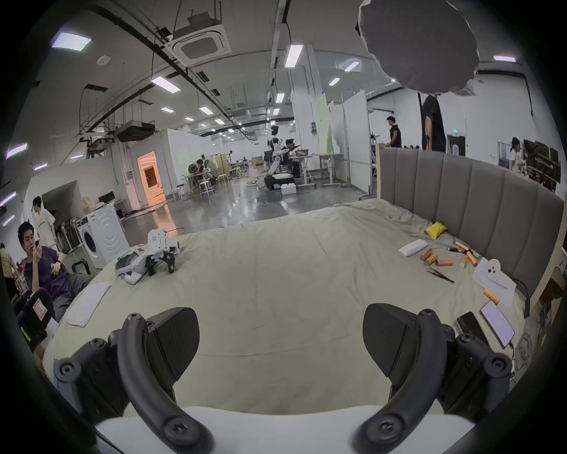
distance camera to the surface at x=228, y=220	2.6 meters
the surface at x=381, y=250 depth from viewpoint	0.6 meters
deeper of the surface at x=411, y=186 and the surface at x=173, y=202	the surface at x=173, y=202
the surface at x=334, y=87 distance from lens	5.2 meters
the surface at x=370, y=184 range from camera	2.5 meters
